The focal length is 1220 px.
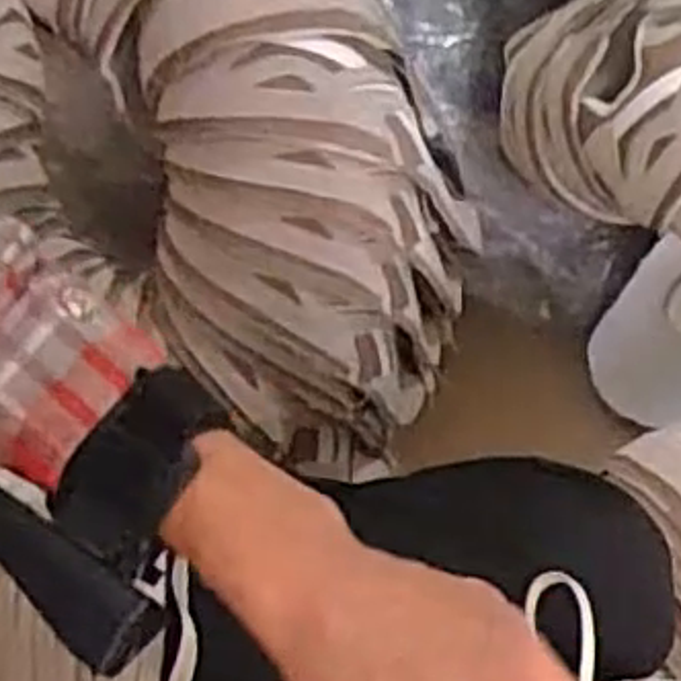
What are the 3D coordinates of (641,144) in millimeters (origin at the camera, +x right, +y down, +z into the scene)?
(174, -114, 704)

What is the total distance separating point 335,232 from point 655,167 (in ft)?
0.622

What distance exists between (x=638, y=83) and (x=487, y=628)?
0.427 m

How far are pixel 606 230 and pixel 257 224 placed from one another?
11.64 inches

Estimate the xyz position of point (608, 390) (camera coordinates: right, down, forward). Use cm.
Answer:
(20.5, 3.8, 92.8)

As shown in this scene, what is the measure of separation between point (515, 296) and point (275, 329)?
244 mm

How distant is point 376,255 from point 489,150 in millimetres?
202

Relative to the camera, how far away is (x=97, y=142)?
0.953m

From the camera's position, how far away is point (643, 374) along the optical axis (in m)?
0.912

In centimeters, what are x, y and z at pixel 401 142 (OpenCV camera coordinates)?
(3.4, -11.2, 68.8)

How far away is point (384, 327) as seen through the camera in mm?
727

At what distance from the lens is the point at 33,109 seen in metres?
0.713

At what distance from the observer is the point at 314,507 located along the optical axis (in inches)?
15.78

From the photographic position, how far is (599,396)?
933 millimetres

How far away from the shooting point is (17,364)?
0.383m

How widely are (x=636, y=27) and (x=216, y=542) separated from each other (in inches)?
18.83

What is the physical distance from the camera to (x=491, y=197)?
87.0 cm

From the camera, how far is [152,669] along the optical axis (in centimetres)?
47.4
